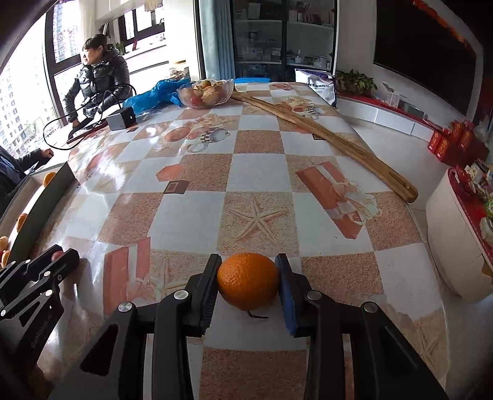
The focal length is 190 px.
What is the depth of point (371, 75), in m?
1.30
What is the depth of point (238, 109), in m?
0.33
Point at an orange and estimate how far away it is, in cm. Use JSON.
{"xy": [248, 280], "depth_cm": 8.7}
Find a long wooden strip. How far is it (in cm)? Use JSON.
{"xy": [323, 132], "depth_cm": 23.6}
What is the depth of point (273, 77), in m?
1.44
